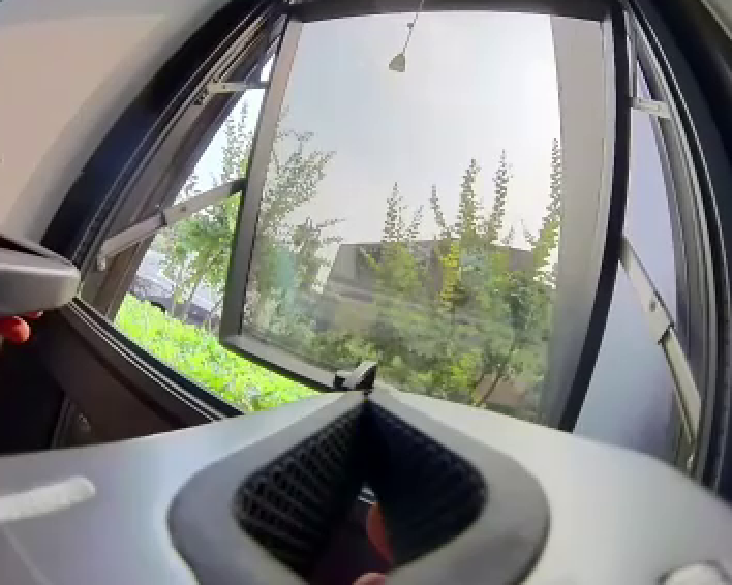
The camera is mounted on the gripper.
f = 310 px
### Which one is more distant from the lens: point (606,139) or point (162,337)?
point (162,337)

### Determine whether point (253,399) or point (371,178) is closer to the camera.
point (371,178)

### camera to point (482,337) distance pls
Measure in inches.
20.4 inches

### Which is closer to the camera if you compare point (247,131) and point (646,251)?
point (646,251)

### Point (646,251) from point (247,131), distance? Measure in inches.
28.3 inches

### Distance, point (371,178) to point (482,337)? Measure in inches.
13.5 inches

